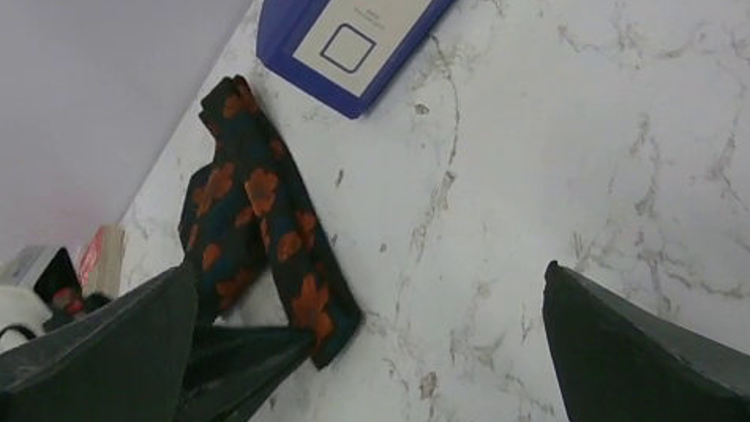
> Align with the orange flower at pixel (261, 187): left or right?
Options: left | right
left
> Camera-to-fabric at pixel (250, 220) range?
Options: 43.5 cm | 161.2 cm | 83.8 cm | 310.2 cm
43.5 cm
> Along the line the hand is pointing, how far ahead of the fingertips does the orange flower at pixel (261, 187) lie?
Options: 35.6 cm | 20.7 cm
20.7 cm
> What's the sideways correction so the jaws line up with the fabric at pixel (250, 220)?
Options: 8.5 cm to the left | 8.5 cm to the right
8.5 cm to the left
